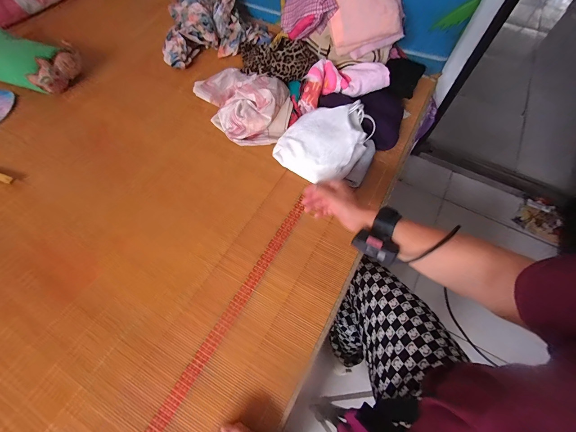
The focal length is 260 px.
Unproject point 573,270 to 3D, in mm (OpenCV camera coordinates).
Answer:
(245, 47, 221)

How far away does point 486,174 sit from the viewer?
137.4 centimetres

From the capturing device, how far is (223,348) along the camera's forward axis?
1.512 feet

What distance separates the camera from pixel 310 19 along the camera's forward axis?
0.673 m

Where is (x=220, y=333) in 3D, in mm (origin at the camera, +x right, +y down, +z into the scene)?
(-124, 214, 470)

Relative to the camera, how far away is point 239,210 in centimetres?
58.5

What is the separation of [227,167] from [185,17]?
62.0 cm

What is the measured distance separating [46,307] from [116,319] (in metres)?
0.138

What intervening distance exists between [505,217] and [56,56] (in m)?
1.905

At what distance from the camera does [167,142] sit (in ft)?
2.177

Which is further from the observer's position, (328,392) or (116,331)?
(328,392)

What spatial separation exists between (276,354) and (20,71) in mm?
1113

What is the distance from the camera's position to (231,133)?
68.7cm

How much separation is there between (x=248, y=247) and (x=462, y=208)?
128.8cm

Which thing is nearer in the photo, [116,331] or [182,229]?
[116,331]

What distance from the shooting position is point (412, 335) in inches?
18.92

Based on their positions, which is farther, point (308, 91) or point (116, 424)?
point (308, 91)

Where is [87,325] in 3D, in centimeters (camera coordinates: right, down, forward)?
(-36.8, 20.1, 47.3)

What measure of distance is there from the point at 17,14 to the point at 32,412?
51.56 inches

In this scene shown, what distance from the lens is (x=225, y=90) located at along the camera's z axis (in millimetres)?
763

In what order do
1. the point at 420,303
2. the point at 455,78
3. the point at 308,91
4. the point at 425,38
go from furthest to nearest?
the point at 455,78 → the point at 425,38 → the point at 308,91 → the point at 420,303

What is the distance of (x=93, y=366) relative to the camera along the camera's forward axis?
1.455ft

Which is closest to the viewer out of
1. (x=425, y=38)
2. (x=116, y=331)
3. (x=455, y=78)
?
(x=116, y=331)
